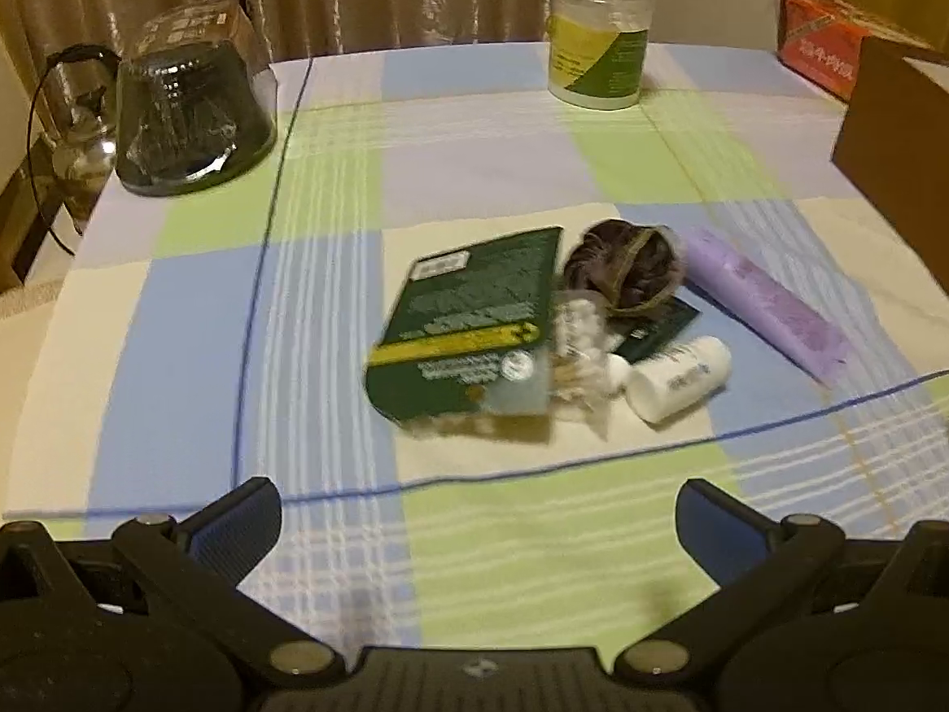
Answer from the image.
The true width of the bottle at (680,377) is 27mm.
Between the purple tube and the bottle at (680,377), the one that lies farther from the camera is the purple tube.
